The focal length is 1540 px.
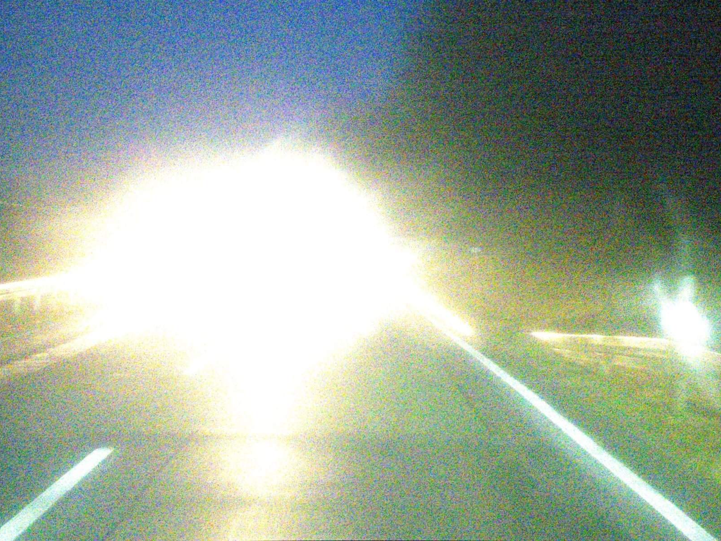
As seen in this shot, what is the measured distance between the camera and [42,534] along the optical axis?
823cm

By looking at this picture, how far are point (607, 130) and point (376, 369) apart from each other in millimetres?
26753

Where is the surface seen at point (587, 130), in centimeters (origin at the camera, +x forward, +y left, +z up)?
(4279, -629, 387)

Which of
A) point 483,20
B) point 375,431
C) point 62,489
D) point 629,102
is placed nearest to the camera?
point 62,489

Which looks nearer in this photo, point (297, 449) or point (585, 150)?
point (297, 449)

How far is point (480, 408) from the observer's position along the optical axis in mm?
13998

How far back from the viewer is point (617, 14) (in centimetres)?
3339

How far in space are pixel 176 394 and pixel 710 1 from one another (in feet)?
49.6

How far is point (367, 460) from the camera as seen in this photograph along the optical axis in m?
10.6

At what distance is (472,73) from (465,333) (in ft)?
94.0

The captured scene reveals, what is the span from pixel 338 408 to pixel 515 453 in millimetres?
2947

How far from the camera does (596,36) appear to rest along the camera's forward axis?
3703 cm

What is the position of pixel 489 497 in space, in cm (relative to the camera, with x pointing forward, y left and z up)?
(919, -76, -134)

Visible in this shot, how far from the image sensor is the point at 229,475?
985 centimetres

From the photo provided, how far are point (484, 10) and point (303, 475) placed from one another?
3291 cm

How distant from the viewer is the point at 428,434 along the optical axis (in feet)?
39.3

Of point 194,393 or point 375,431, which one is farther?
point 194,393

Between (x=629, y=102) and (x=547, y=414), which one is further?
(x=629, y=102)

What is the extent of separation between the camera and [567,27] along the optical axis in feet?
121

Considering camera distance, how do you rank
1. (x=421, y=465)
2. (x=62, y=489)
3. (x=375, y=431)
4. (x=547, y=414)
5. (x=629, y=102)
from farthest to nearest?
(x=629, y=102)
(x=547, y=414)
(x=375, y=431)
(x=421, y=465)
(x=62, y=489)

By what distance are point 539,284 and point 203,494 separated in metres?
23.1

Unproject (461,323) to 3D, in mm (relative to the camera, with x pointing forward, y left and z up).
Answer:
(26692, -1751, -920)

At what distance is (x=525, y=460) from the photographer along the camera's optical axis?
434 inches
